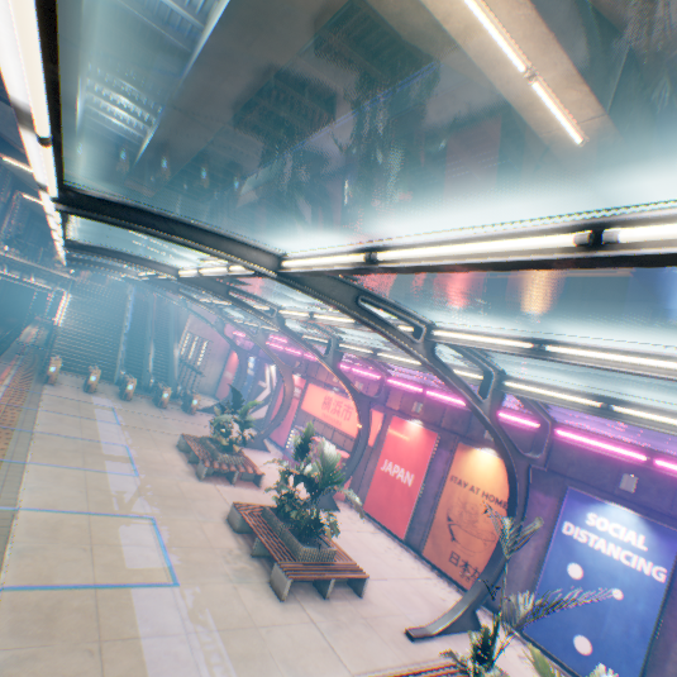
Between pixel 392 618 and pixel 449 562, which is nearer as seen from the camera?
pixel 392 618

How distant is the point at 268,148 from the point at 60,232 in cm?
1549

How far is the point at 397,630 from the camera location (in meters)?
9.73

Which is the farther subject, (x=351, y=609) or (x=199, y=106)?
(x=199, y=106)

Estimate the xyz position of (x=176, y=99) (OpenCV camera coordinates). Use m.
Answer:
(-6.54, -9.55, 16.38)

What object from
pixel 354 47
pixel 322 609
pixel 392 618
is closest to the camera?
pixel 322 609

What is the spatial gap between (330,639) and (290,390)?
1532 cm

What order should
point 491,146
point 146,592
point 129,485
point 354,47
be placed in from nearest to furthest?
point 146,592, point 129,485, point 354,47, point 491,146

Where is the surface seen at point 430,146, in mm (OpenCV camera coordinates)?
(3750, -7883, 17271)

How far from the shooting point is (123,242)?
2441 inches

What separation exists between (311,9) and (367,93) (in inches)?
198

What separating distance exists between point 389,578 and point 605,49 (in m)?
14.2

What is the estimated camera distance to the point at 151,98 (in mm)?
19383

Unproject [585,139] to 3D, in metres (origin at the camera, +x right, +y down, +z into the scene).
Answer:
(5.59, -4.50, 9.72)

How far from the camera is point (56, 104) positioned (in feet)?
8.82

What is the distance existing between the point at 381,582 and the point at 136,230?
11.6m

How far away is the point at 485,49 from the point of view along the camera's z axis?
828 centimetres

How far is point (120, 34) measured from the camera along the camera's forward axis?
51.1 ft

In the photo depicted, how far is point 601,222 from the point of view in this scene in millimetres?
2701

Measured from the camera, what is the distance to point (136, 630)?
22.5 ft

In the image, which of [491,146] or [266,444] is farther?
[266,444]

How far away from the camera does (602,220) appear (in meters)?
2.70

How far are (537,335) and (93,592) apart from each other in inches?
1452
